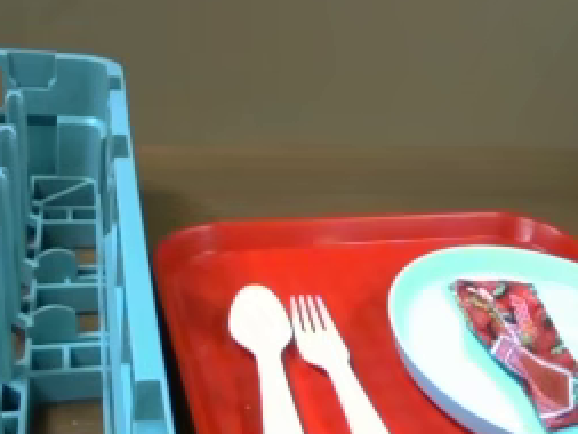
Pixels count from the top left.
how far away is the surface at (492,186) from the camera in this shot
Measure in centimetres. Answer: 62.3 cm.
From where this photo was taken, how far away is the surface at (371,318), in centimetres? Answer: 42.8 cm.
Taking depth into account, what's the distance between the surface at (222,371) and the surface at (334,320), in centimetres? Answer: 7.9 cm.
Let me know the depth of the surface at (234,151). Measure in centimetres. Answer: 61.9 cm.
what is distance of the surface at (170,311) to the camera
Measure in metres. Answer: 0.404 m.
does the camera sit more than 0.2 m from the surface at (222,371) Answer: Yes.
